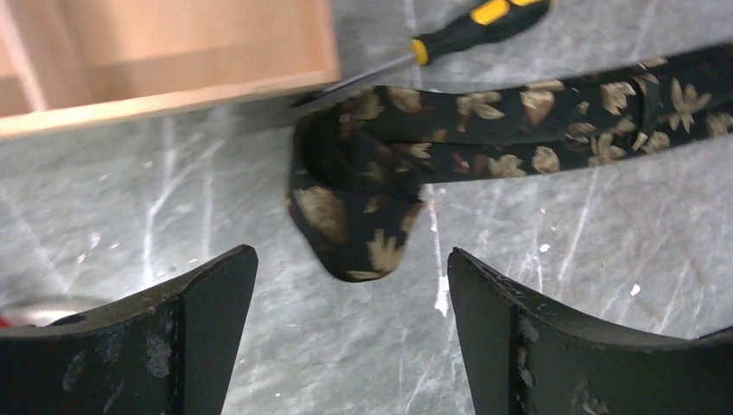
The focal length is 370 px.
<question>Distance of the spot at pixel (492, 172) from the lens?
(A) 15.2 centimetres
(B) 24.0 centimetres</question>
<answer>B</answer>
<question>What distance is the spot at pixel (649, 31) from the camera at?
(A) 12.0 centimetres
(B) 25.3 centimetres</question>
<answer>B</answer>
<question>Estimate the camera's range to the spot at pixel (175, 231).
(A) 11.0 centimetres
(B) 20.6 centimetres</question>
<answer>B</answer>
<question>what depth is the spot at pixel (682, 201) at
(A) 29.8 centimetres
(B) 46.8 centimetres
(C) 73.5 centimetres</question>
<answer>A</answer>
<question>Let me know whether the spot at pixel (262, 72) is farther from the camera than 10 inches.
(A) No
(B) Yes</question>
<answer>A</answer>
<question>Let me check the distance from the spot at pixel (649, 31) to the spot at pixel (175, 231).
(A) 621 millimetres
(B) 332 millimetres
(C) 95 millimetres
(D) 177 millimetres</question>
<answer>B</answer>
